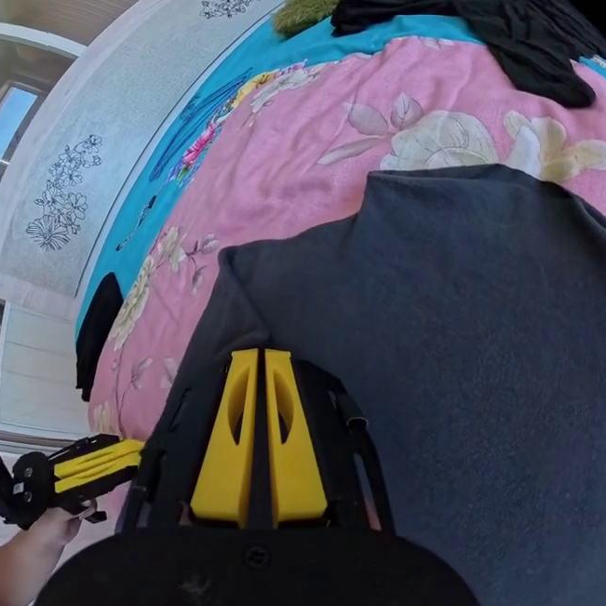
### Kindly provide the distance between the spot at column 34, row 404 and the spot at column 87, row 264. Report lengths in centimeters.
approximately 87.4 centimeters

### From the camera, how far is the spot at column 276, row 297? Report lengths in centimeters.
approximately 17.8 centimeters

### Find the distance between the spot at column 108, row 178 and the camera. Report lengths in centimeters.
approximately 67.3 centimeters

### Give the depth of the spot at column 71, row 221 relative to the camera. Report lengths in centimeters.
approximately 63.6 centimeters

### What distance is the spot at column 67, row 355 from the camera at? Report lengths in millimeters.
approximately 863 millimeters

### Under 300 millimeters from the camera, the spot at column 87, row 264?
no

